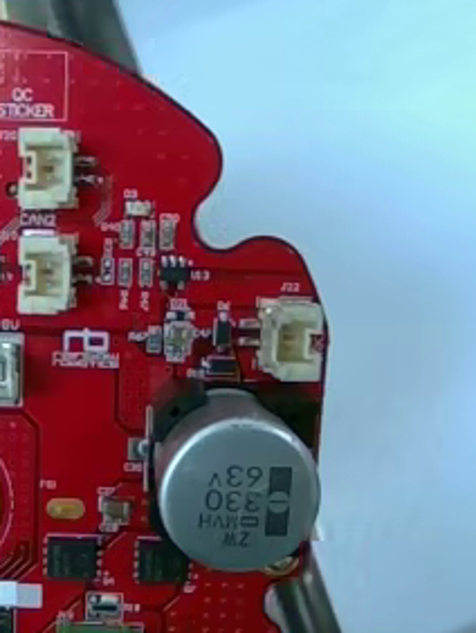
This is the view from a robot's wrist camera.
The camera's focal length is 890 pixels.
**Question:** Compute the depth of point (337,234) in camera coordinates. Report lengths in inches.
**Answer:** 9.2 in.

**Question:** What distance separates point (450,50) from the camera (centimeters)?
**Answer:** 23.4 cm.

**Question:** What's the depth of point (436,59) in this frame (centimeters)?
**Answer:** 23.4 cm.

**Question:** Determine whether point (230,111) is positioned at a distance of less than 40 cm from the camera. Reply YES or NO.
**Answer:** YES.

